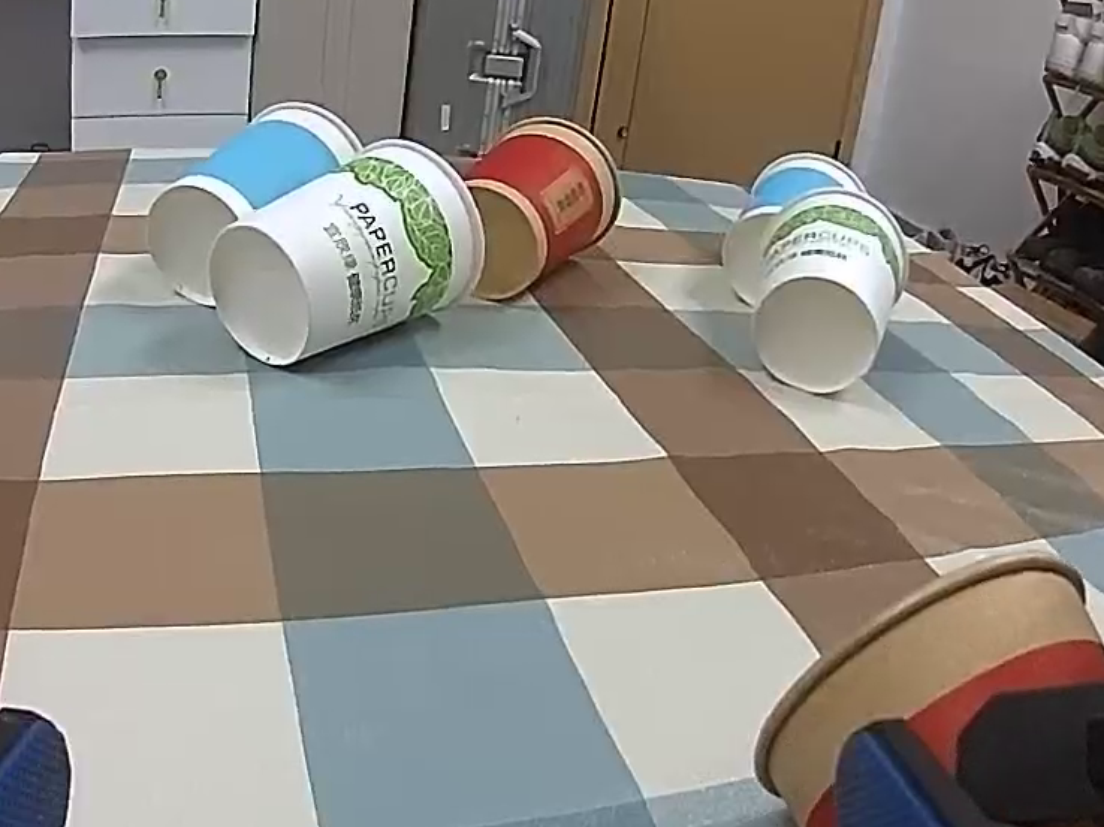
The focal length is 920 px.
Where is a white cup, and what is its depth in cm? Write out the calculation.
Pixel: (377, 246)
Edge pixels: (229, 329), (468, 192)
Size in pixels = √((468 - 229)² + (329 - 192)²) = 275 px
Physical size ≈ 10.2 cm
Distance from the camera = focal length · physical size / size in pixels = 920 · 10.2 / 275 = 34.1 cm
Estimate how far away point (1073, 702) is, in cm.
10.5
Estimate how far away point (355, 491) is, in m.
0.262
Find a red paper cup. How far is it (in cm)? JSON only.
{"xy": [551, 192], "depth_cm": 38.9}
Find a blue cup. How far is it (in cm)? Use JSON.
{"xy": [293, 145], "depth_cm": 36.6}
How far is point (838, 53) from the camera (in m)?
2.357
